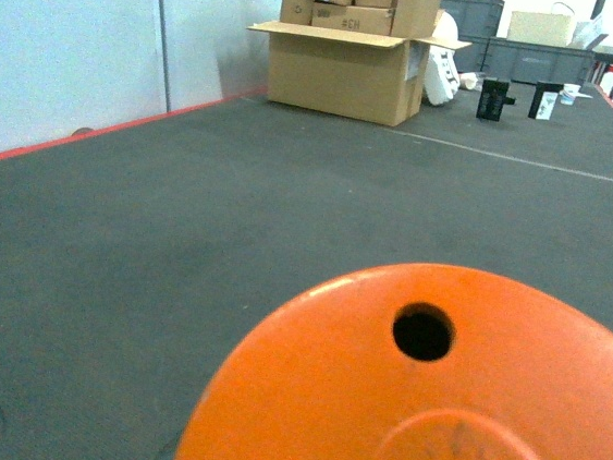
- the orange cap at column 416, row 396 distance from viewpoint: 6.5 cm
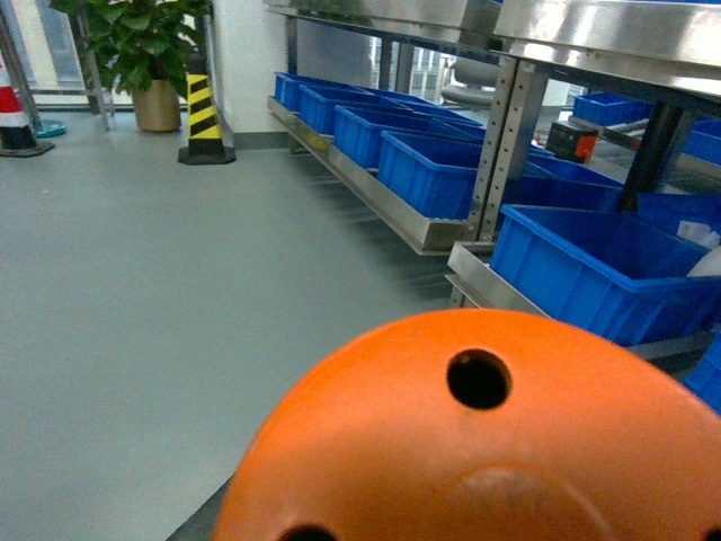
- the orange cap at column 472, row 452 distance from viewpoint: 6.9 cm
